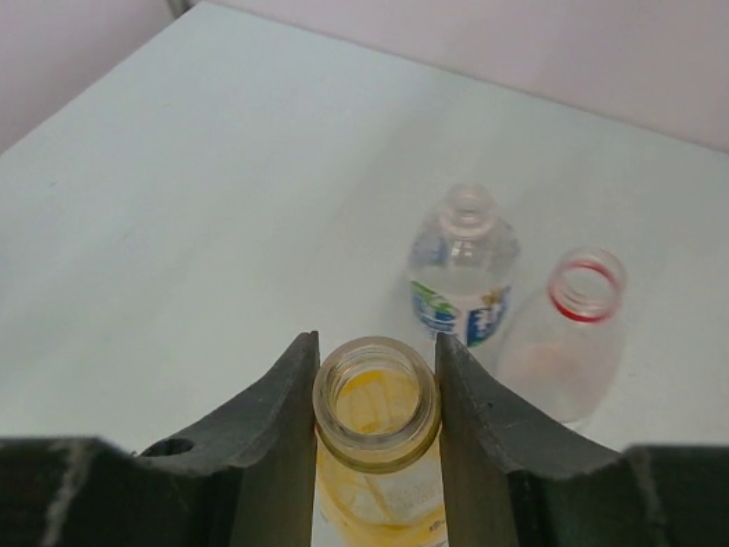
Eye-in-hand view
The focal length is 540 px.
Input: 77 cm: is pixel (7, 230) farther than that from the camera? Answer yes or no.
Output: no
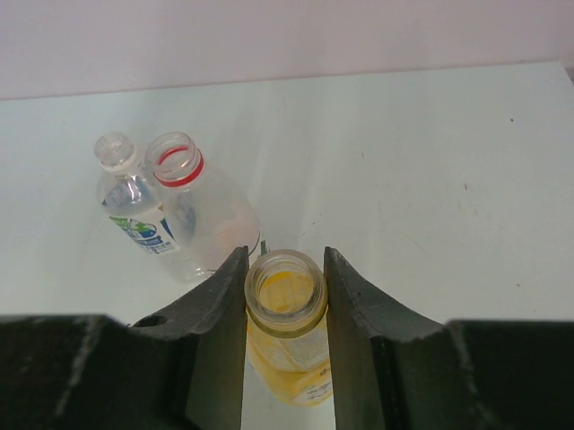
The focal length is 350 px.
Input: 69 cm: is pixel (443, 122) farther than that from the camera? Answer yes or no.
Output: no
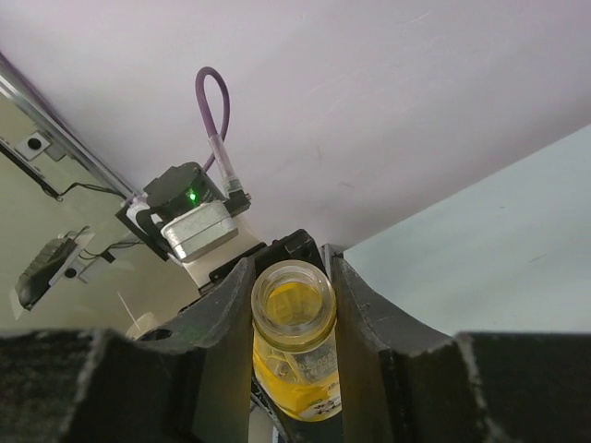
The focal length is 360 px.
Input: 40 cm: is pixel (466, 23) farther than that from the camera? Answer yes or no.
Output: yes
